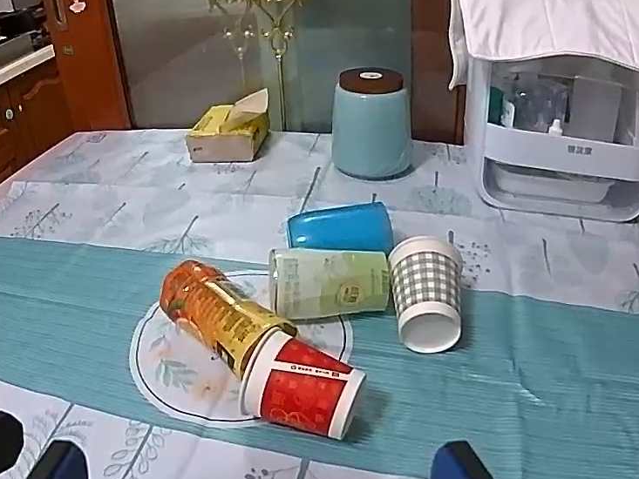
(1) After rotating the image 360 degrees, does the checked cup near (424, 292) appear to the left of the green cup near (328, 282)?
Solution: No
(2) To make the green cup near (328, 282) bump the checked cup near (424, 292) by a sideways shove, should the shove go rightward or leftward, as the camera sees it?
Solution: Rightward
